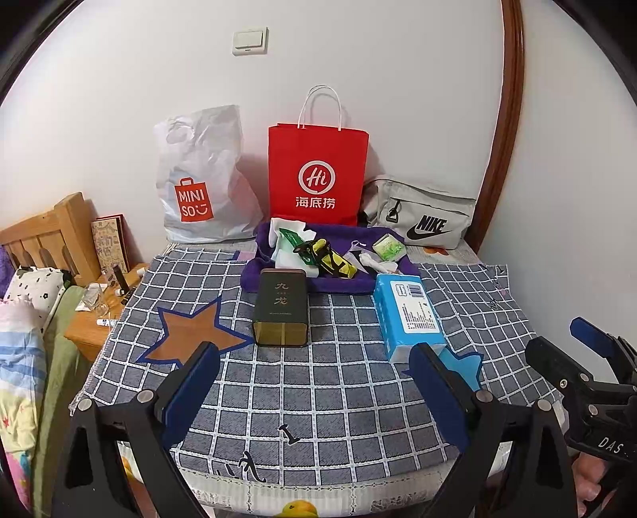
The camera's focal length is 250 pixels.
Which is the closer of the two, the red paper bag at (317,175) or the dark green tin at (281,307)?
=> dark green tin
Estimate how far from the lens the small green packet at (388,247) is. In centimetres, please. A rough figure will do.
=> 55
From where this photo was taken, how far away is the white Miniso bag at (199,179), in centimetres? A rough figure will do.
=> 44
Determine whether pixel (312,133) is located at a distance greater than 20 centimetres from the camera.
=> Yep
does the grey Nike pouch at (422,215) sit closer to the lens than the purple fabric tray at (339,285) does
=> Nope
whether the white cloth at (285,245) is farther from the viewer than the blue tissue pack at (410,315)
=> Yep
